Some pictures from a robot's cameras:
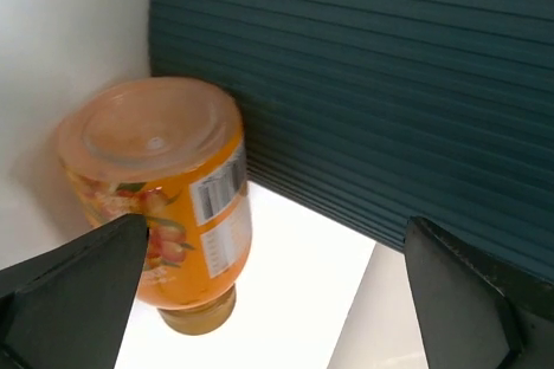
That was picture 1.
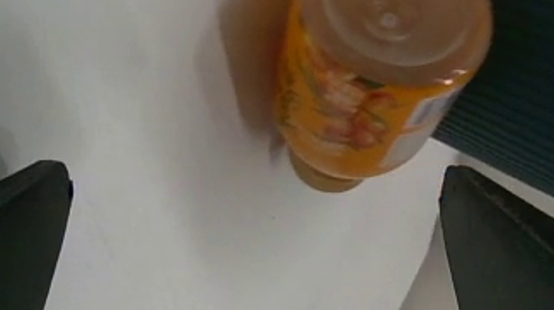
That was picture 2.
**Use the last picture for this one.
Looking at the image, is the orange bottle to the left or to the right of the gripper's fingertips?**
Right

